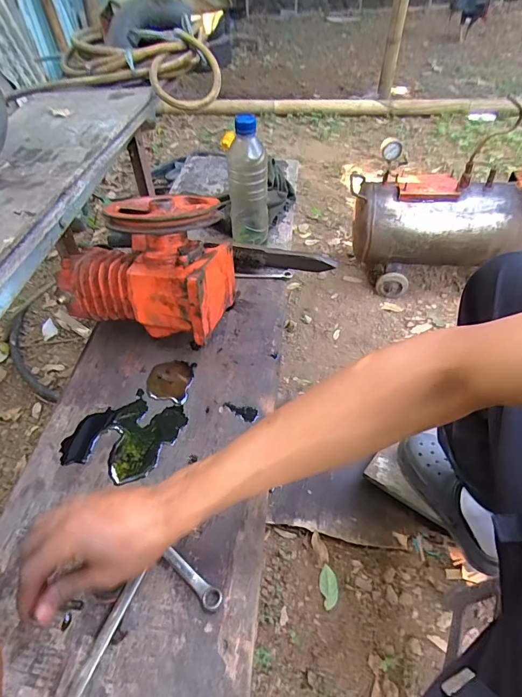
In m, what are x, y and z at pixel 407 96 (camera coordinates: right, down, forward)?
(0.869, -1.491, 2.376)

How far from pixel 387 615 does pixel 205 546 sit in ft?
1.666

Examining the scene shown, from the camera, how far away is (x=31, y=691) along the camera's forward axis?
33.7 cm

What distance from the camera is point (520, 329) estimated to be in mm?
263

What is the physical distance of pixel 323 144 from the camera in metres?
2.077

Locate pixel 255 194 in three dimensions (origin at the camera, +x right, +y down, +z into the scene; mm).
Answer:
(-9, -250, 653)

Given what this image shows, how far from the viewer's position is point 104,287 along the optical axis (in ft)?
1.831

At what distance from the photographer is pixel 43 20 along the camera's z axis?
1.899 meters

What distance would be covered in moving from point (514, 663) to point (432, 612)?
45.4 cm

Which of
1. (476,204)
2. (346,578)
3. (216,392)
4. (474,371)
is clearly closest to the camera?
(474,371)

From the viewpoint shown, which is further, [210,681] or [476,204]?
[476,204]

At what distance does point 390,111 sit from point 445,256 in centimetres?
153.3

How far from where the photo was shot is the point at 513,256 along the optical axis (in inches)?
18.95

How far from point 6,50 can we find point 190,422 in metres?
1.775

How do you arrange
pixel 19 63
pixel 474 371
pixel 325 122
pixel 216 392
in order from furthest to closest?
pixel 325 122
pixel 19 63
pixel 216 392
pixel 474 371

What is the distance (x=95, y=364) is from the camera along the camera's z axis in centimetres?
57.2

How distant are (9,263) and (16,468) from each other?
2.316 ft

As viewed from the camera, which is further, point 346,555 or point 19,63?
point 19,63

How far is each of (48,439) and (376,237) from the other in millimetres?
1003

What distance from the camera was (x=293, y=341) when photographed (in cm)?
118.6

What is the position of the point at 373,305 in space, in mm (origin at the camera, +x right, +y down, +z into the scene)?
(356, -136, 1273)

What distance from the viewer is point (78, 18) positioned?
2074 millimetres

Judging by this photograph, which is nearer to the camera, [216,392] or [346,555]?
[216,392]
